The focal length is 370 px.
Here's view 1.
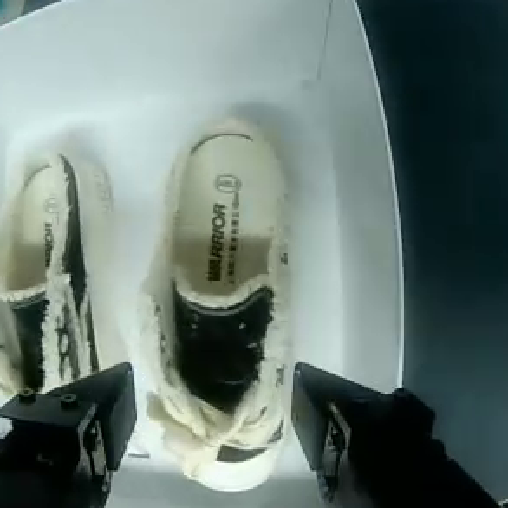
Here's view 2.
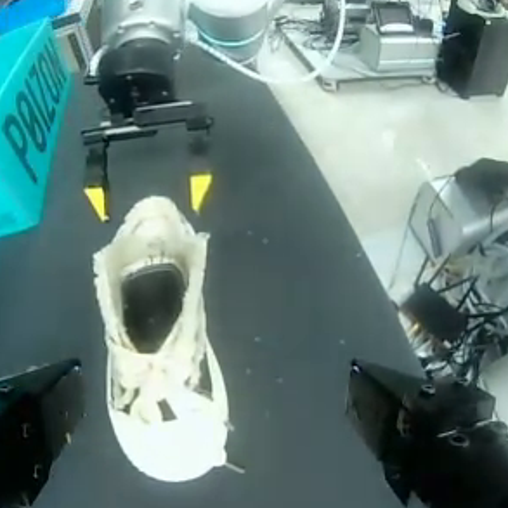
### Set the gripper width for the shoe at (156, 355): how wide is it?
7.2 centimeters.

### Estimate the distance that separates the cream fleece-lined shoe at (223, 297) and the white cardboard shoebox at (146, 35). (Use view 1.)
15.3 centimeters.

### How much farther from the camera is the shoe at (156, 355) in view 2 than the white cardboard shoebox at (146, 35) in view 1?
5.2 centimeters.

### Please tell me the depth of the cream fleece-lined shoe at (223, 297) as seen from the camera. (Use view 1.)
18.8 centimeters.

